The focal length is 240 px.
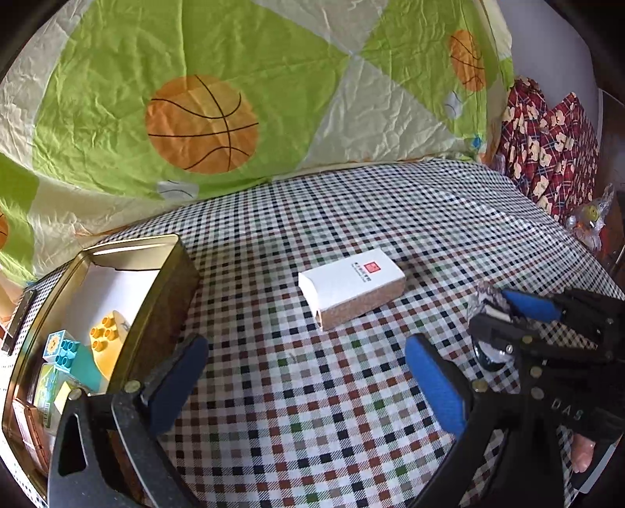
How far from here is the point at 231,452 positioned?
11.1 centimetres

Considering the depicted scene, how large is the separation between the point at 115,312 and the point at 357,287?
20.0cm

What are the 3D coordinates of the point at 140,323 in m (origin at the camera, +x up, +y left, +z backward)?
(-0.039, 0.115, -0.134)

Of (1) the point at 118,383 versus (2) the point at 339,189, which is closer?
(1) the point at 118,383

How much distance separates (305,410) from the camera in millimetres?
133

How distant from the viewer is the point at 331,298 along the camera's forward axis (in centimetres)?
16.8

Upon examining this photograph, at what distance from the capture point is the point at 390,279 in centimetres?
17.4

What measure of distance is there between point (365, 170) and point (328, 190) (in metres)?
0.101

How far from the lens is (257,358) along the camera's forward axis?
16.3 centimetres

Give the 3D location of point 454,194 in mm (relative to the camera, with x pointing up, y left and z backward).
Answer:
(115, -236, -313)

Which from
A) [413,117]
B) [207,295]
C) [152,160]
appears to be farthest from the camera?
[413,117]

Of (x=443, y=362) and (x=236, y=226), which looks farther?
(x=236, y=226)

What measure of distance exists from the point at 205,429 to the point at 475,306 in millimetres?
205

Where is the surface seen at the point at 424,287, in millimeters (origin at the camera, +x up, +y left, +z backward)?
(-19, -108, -197)

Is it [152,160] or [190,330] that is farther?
[152,160]

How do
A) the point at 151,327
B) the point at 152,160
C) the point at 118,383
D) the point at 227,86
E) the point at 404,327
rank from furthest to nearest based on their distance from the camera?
the point at 152,160, the point at 227,86, the point at 404,327, the point at 151,327, the point at 118,383

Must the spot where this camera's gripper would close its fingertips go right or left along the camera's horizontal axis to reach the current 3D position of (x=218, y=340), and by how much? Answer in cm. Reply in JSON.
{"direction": "left", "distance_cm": 6.9}

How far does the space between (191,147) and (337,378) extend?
0.323m

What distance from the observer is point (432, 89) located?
12.24 inches

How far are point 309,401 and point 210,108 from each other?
13.43 inches

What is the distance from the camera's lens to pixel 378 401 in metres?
0.132

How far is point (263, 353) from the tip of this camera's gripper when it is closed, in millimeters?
55

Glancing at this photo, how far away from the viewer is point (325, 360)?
159 millimetres

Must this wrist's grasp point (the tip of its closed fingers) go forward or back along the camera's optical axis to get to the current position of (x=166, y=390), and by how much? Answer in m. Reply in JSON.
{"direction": "back", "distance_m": 0.064}

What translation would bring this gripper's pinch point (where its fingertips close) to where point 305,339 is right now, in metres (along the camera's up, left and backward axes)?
(-0.019, 0.000, -0.042)

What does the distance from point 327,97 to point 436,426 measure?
400mm

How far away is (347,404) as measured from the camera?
0.437 ft
